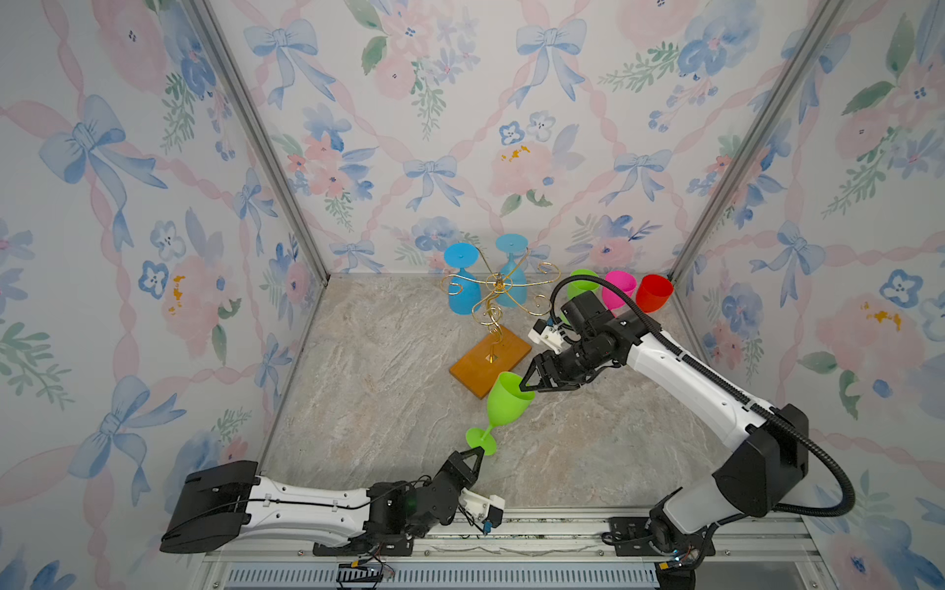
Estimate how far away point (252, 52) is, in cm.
76.9
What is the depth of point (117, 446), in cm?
54.5
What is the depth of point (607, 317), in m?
0.644
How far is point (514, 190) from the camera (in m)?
1.038
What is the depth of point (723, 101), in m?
0.848
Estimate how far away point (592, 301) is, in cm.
65.2
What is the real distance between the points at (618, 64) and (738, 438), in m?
0.778
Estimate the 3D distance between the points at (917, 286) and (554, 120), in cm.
72.9
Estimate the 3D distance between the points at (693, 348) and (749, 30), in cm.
76.1
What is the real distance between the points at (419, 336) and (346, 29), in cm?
73.2
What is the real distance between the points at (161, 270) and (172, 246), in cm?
4.9
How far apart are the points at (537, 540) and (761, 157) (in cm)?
104.2
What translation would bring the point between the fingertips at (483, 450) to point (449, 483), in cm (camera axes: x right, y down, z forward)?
-6.4, 2.7, -9.5
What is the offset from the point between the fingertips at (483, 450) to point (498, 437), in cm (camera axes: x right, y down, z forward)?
3.7, 1.4, 11.8
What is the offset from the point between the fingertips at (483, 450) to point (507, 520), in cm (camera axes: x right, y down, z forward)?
5.1, 15.7, 1.5
